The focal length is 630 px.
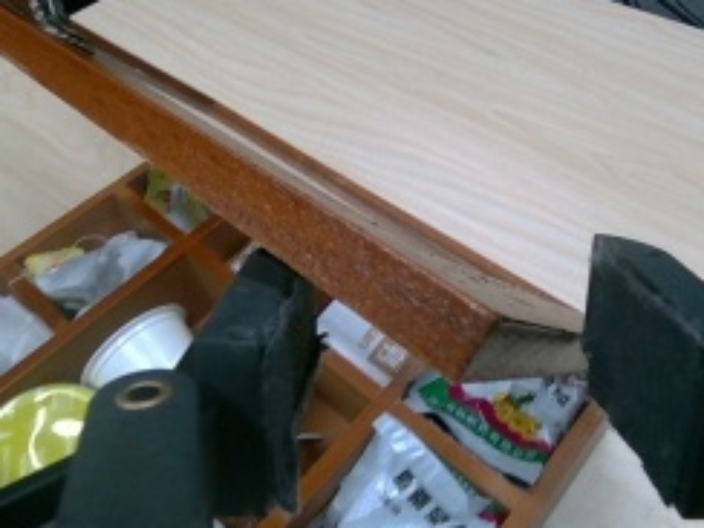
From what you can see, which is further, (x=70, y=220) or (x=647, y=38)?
(x=647, y=38)

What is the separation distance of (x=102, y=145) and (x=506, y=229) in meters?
0.28

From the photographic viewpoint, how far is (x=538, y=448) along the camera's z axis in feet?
0.74

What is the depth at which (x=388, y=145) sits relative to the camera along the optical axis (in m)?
0.40

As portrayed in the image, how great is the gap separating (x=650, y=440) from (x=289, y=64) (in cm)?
44.1

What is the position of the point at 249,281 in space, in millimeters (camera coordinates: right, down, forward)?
(-13, 2, 85)

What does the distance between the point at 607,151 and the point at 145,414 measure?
0.37 m

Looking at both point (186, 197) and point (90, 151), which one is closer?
point (186, 197)

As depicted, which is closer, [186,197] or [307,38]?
[186,197]

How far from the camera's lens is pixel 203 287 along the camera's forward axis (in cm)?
30.5

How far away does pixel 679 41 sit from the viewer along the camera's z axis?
0.44 metres

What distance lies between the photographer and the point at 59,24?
0.574 ft

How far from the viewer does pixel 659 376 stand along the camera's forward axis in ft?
0.24

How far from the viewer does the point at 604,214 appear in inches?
13.59

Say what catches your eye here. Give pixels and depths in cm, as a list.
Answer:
- lid (333,232): 7.8 cm

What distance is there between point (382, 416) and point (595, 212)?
0.636ft

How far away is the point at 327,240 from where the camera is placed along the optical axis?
79 mm

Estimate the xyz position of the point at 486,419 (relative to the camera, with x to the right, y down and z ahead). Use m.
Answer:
(0.050, 0.058, 0.232)
